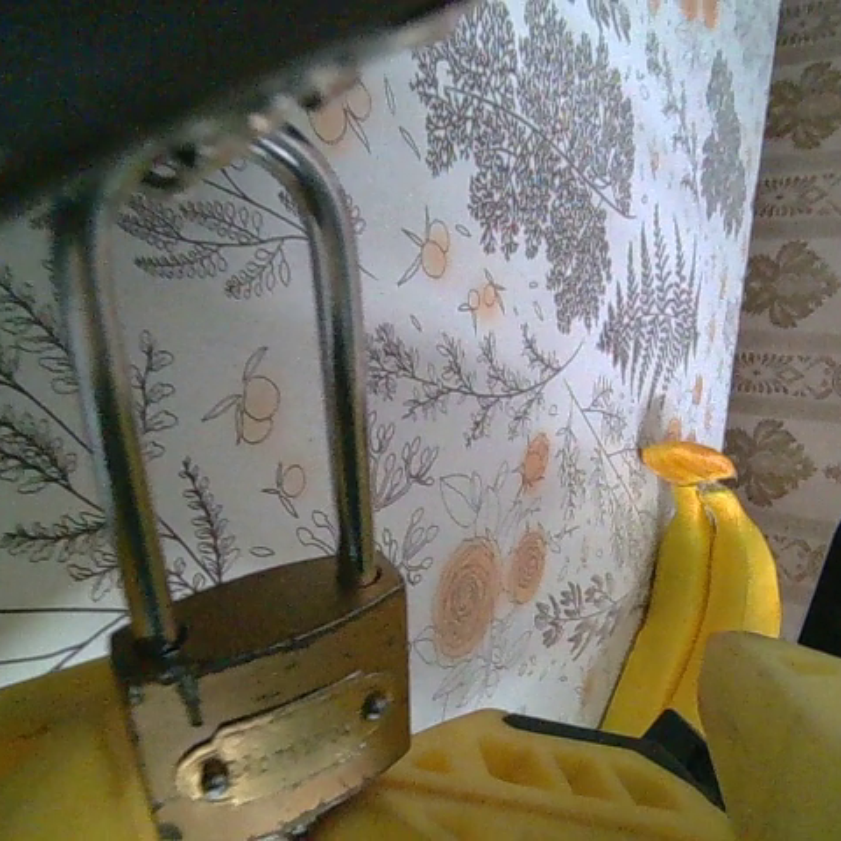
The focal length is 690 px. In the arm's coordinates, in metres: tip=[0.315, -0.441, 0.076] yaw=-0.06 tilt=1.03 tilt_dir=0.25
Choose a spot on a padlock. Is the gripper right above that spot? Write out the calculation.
Padlock: pixel (263, 682)
Where the gripper would land: (178, 582)
Offset right in the image ≈ -0.030 m, ignoring height (the point only appears right of the landing spot because of the viewpoint)
Offset up in the image ≈ 0.013 m, ignoring height (the point only appears below the landing spot because of the viewpoint)
Image right, in the arm's axes = (cos(yaw), sin(yaw)) = (cos(-0.06), sin(-0.06)) = (0.998, -0.060)
Image up, in the arm's axes = (-sin(yaw), cos(yaw)) = (0.060, 0.998)
Move = offset right * image right + offset up * image up = -0.030 * (0.998, -0.060) + 0.013 * (0.060, 0.998) = (-0.029, 0.015) m
Target = tip + move = (0.315, -0.441) + (-0.029, 0.015) = (0.286, -0.426) m
Distance to move = sqrt((-0.029)^2 + 0.015^2) = 0.033 m
Lined up (within 0.02 m)? 0.033 >= 0.02, so no
